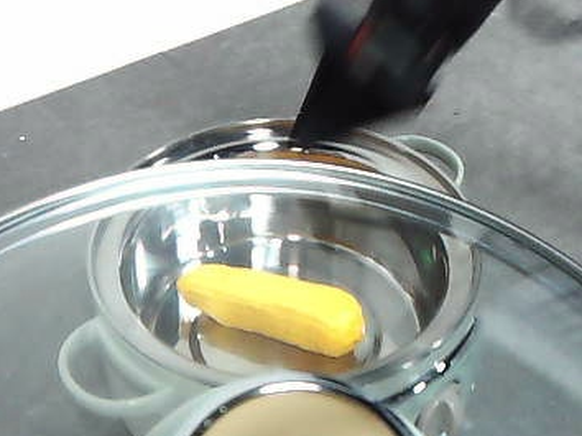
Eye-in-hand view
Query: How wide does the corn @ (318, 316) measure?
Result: 3.6 cm.
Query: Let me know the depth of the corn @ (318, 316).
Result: 42.2 cm.
